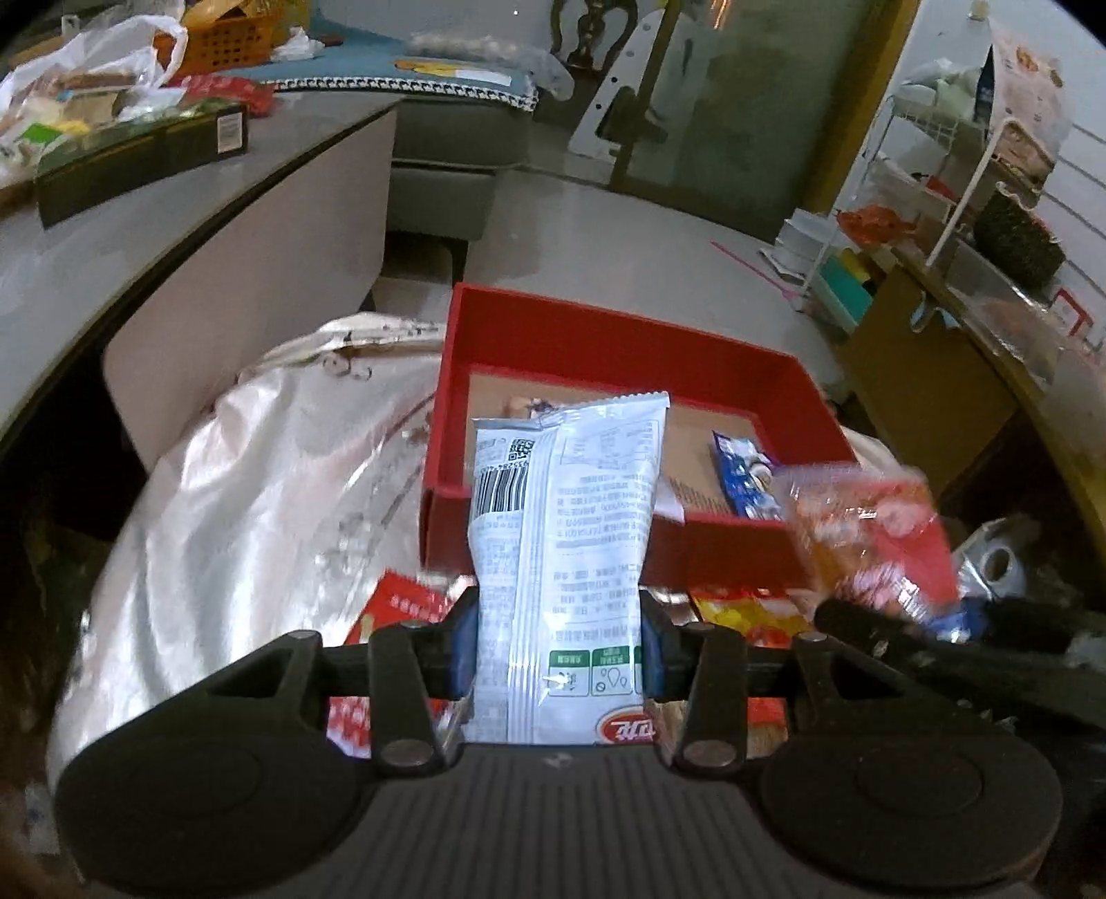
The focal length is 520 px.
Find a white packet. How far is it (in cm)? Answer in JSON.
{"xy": [562, 491], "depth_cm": 15.2}
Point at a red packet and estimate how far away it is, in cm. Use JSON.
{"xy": [397, 600], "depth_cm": 24.0}
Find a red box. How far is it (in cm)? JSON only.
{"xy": [581, 350], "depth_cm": 37.8}
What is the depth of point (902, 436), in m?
0.736
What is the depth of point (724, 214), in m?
1.687
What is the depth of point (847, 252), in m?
1.084
